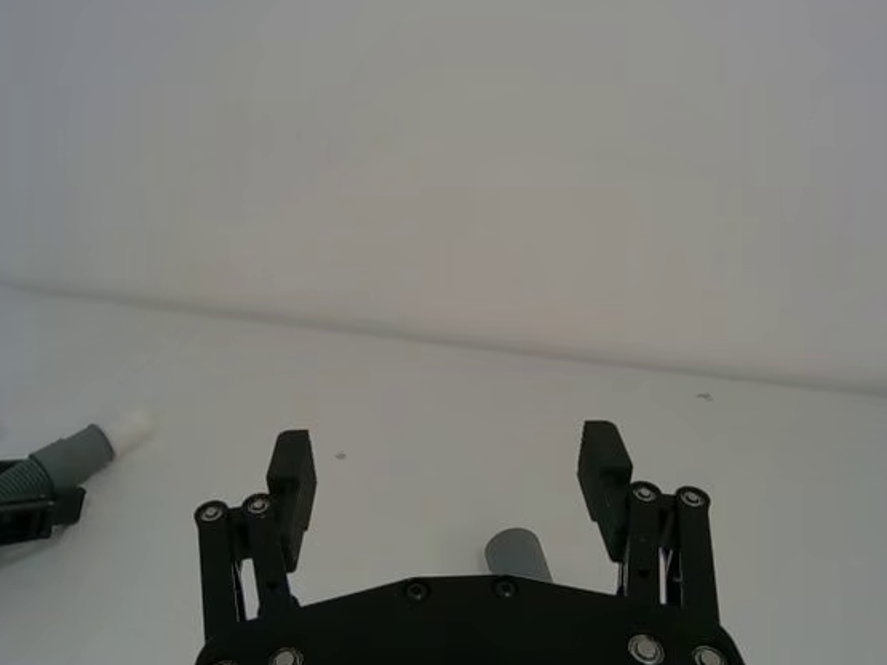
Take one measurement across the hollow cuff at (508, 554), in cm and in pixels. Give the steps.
True span ≈ 2.9 cm
Edges: (485, 554), (544, 554)
Span in the image = 544 - 485 = 59 px
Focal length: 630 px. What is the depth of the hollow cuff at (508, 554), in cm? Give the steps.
Depth = focal length * true span / span in the image = 630 * 2.9 / 59 = 31.0 cm
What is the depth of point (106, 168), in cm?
47.5
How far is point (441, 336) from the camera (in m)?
0.501
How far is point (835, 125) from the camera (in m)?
0.371
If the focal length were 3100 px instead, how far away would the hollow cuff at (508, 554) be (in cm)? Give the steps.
Depth = focal length * true span / span in the image = 3100 * 2.9 / 59 = 152.4 cm
